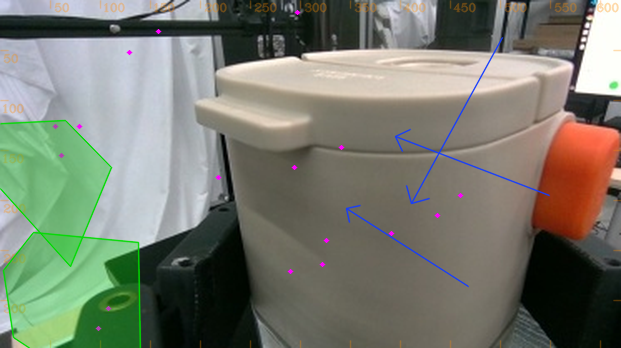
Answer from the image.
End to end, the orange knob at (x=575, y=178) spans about 2.0 centimeters.
